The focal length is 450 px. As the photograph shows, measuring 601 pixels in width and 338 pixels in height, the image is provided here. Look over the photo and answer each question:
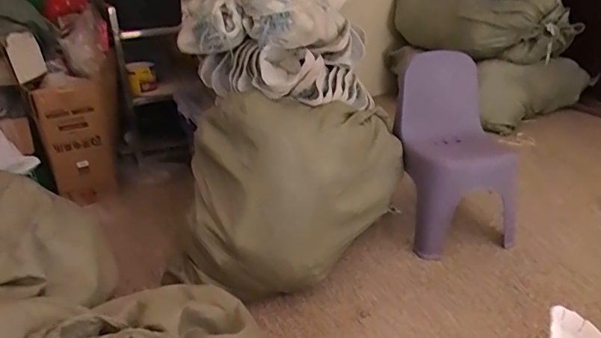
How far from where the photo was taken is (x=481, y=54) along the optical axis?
7.191ft

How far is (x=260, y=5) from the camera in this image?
1086mm

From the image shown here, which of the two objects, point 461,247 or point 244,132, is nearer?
point 244,132

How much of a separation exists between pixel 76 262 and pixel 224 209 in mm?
356

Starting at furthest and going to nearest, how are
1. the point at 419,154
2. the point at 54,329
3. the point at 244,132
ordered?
the point at 419,154 → the point at 244,132 → the point at 54,329

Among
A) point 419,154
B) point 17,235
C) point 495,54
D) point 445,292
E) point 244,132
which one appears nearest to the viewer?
point 17,235

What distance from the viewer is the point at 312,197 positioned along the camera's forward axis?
1.154 metres

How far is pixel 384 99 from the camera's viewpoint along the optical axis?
7.457ft

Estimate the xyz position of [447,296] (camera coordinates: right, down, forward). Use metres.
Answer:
(0.411, 0.356, 1.266)

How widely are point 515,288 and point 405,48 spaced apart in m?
1.451

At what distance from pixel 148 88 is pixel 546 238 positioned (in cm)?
141.5

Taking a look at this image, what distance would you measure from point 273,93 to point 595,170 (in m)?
1.465

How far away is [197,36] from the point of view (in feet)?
3.700

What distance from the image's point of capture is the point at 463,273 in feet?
4.456

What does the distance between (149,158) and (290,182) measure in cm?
86.0

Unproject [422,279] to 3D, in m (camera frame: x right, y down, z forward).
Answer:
(0.357, 0.322, 1.322)

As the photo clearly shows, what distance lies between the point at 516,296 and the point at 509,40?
52.64 inches

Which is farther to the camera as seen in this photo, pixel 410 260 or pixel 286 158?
pixel 410 260

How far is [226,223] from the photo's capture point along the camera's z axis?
3.829 ft

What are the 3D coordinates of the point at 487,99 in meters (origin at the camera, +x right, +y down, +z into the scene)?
(0.829, -0.311, 2.013)

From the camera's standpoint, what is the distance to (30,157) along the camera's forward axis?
1672mm

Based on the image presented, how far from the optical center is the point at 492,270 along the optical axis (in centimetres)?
137.2

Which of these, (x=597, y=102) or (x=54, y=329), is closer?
(x=54, y=329)
